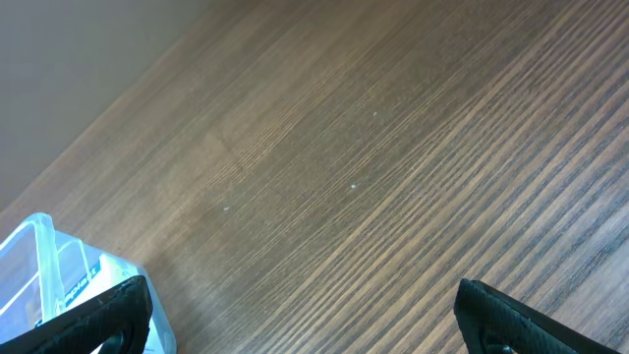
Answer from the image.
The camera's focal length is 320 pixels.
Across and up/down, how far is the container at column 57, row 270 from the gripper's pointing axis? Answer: Left 15.7 centimetres; down 6.3 centimetres.
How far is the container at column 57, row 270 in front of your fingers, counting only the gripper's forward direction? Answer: 8.0 centimetres.
